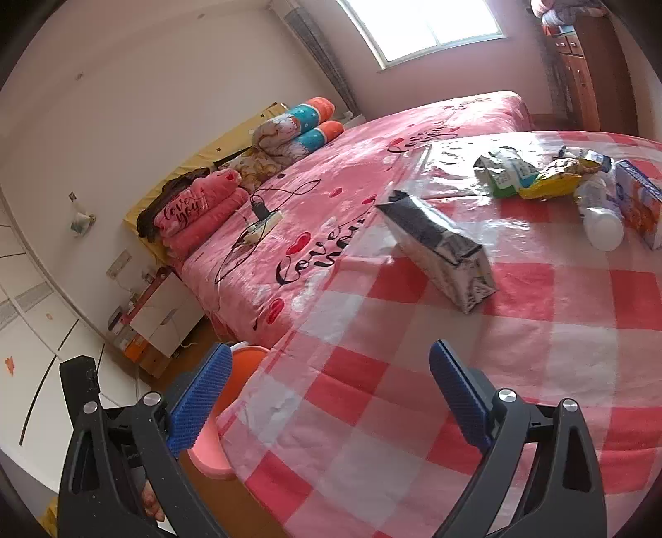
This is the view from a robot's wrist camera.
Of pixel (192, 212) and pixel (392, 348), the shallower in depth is pixel (392, 348).
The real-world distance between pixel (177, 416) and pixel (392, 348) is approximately 0.160 m.
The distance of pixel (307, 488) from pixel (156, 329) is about 1.794 m.
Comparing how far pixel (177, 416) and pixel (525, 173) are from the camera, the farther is pixel (525, 173).
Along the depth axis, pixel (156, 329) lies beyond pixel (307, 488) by 1.301 m.
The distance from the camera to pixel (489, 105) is 0.807 m.
